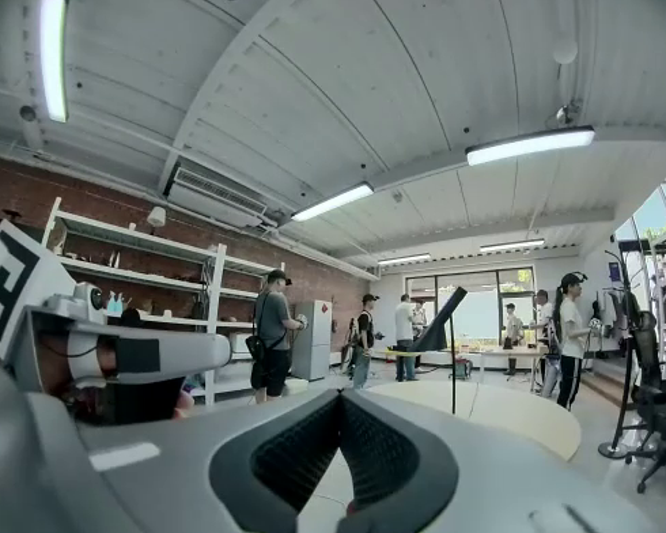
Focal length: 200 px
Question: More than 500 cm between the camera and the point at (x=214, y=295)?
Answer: No.

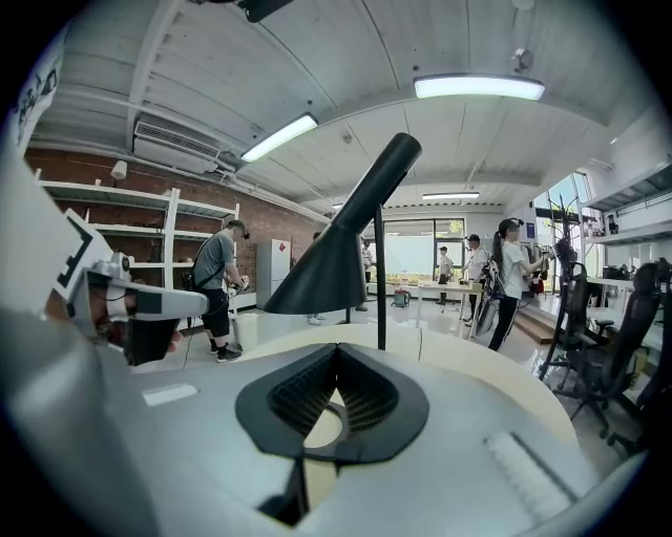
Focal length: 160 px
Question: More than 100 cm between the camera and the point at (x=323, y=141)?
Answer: Yes.

